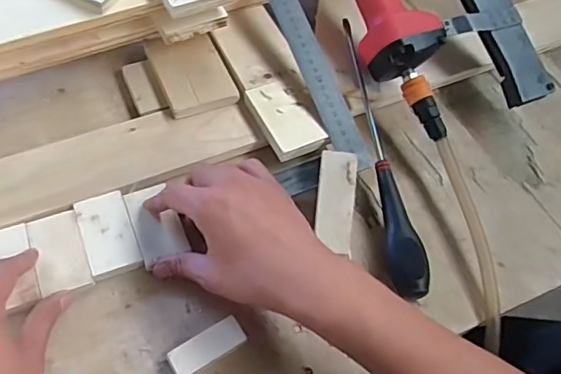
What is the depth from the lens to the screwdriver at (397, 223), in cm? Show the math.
Edges: (342, 20), (420, 300)
Actual span parallel to the image plane ≈ 28.3 cm
Span in pixels = √((420 − 342)² + (300 − 20)²) = 291 px
Focal length ≈ 530 px
Depth = focal length × actual span ÷ span in pixels = 530 × 28.3 ÷ 291 = 51.5 cm
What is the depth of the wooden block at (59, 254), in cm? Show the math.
Edges: (47, 216), (67, 290)
Actual span parallel to the image plane ≈ 6.5 cm
Span in pixels = √((67 − 47)² + (290 − 216)²) = 77 px
Depth = focal length × actual span ÷ span in pixels = 530 × 6.5 ÷ 77 = 44.7 cm
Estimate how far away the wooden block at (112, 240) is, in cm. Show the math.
Edges: (95, 197), (118, 272)
Actual span parallel to the image plane ≈ 6.8 cm
Span in pixels = √((118 − 95)² + (272 − 197)²) = 78 px
Depth = focal length × actual span ÷ span in pixels = 530 × 6.8 ÷ 78 = 46.2 cm
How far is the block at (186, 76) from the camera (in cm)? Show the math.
Edges: (158, 40), (194, 114)
Actual span parallel to the image plane ≈ 8.6 cm
Span in pixels = √((194 − 158)² + (114 − 40)²) = 82 px
Depth = focal length × actual span ÷ span in pixels = 530 × 8.6 ÷ 82 = 55.6 cm
